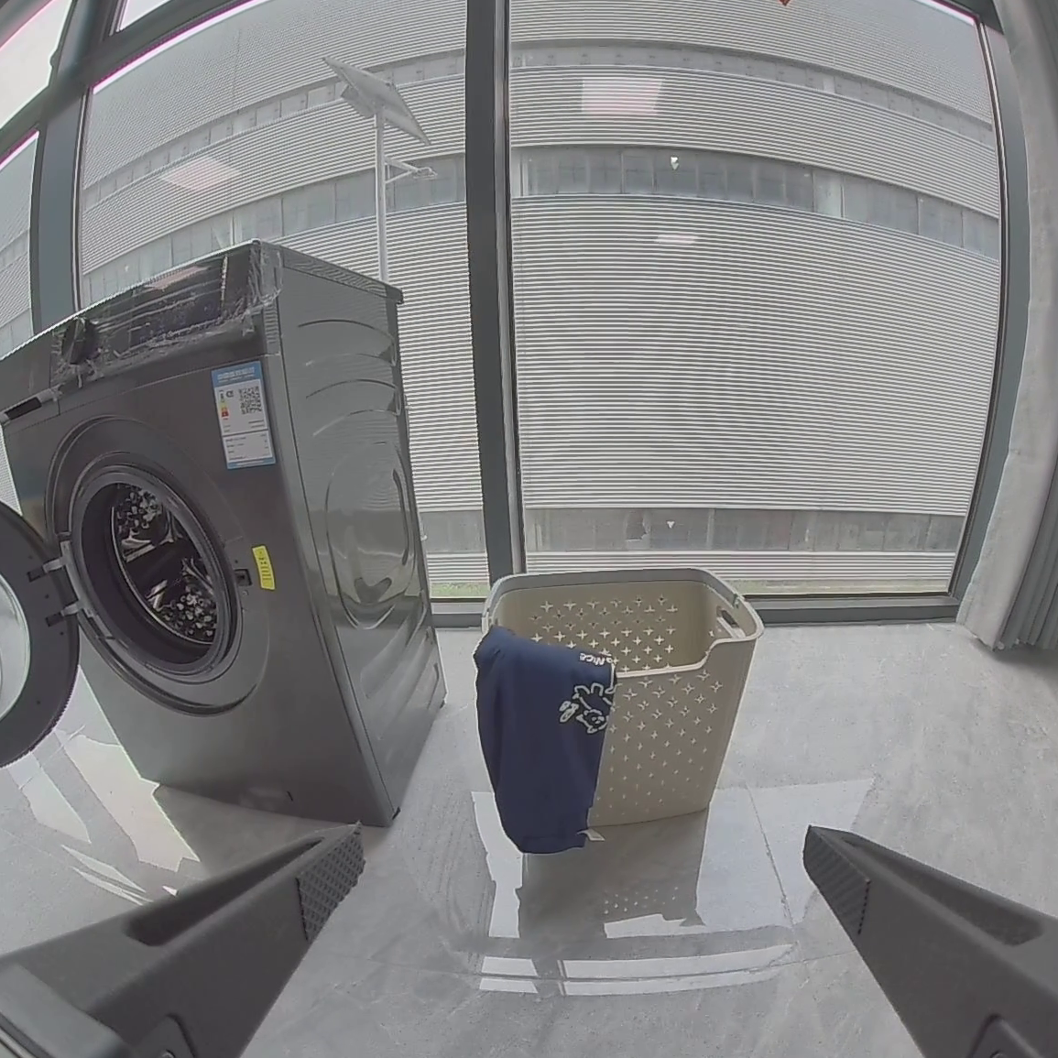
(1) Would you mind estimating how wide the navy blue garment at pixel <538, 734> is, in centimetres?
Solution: 15.8 centimetres or so.
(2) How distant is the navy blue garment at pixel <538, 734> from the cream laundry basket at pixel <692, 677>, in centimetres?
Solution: Roughly 21.0 centimetres.
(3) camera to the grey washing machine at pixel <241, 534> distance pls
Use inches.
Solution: Approximately 19.0 inches.
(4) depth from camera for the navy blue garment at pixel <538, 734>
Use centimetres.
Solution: About 54.9 centimetres.
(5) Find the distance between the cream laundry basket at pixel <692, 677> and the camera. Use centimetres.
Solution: 59.7 centimetres.
